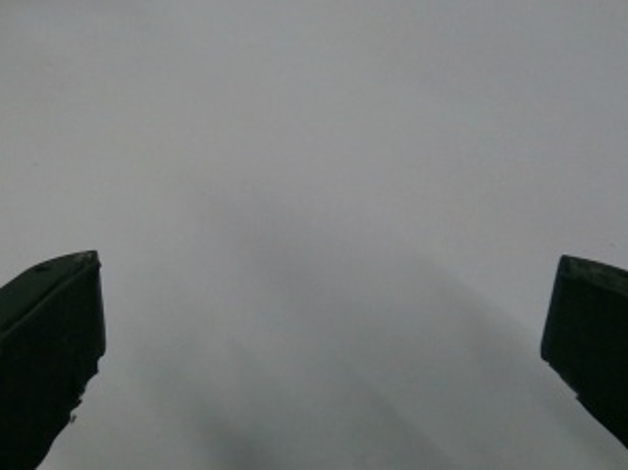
Prompt: Can you tell how far the point at <448, 135> is from the camera? Reply in plain English.
Response: Close to 20.2 cm.

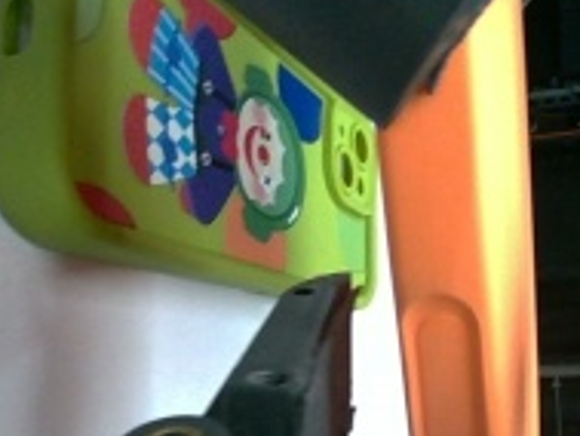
Prompt: Can you tell how far the point at <118, 176> is from the camera? Reply in plain English.
Response: Close to 14.1 cm.

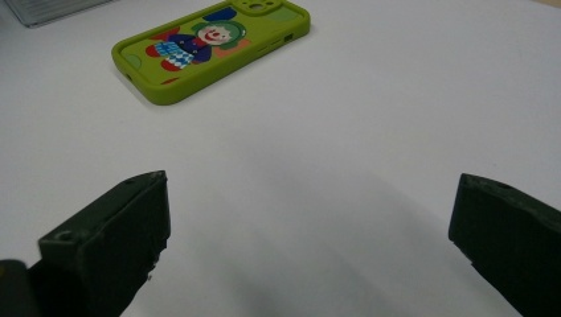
Prompt: Can you tell how far the point at <306, 79> is from the camera? Reply in plain English.
Response: Close to 21.0 cm.

